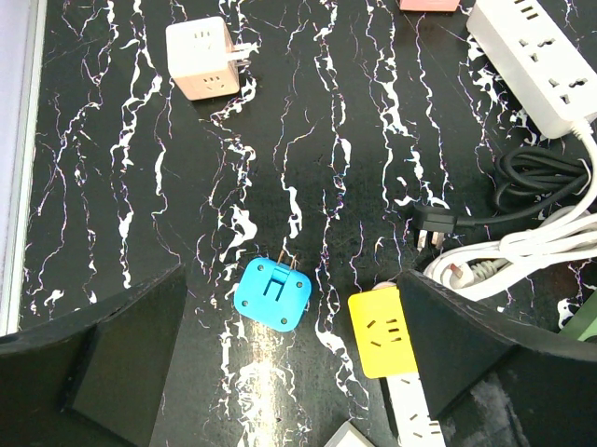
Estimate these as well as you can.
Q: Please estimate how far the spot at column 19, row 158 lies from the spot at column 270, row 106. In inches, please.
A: 11.4 inches
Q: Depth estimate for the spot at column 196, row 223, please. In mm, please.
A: 371 millimetres
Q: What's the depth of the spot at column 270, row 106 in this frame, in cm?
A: 38.7 centimetres
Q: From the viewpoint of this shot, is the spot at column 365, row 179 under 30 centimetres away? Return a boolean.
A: false
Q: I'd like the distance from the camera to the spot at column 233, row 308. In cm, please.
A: 35.3 centimetres
